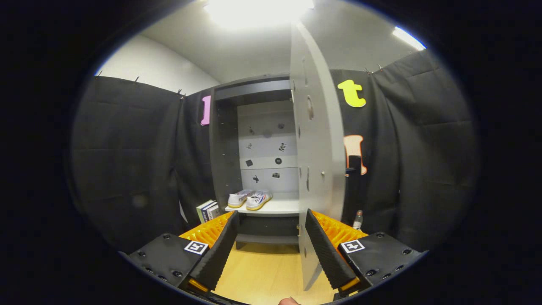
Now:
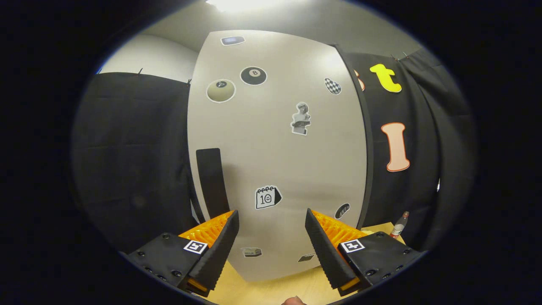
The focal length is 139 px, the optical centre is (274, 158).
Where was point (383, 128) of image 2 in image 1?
[344, 139]
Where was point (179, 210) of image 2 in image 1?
[170, 210]
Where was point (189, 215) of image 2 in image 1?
[178, 214]
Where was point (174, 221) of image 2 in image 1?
[166, 219]
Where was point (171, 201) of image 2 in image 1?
[162, 200]
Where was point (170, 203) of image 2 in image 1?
[161, 202]
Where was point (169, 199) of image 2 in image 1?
[161, 199]
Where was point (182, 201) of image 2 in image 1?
[172, 201]
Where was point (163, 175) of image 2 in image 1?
[156, 177]
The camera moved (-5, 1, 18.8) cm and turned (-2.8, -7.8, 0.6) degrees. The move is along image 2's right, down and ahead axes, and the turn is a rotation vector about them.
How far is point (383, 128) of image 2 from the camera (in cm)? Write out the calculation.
In image 1: (344, 139)
Lens distortion: too large to triangulate
Estimated depth: about 58.6 cm
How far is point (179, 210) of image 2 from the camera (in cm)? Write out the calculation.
In image 1: (170, 210)
Lens distortion: too large to triangulate
Estimated depth: about 72.6 cm
